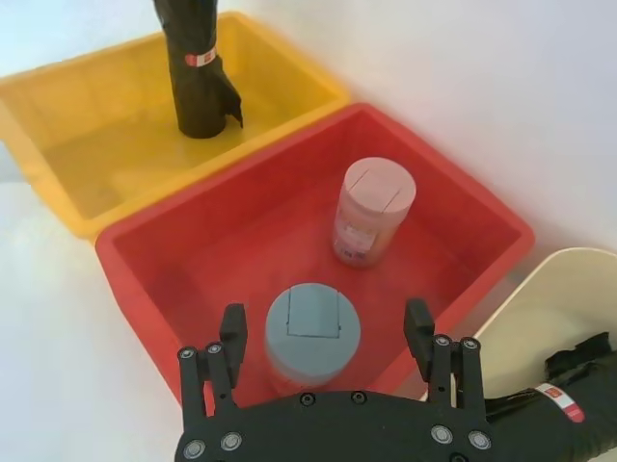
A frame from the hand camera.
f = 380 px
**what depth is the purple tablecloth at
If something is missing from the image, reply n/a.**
n/a

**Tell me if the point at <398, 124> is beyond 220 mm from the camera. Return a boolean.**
True

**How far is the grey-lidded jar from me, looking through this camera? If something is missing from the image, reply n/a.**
About 194 mm

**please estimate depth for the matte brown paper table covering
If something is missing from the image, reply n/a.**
n/a

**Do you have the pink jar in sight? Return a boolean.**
True

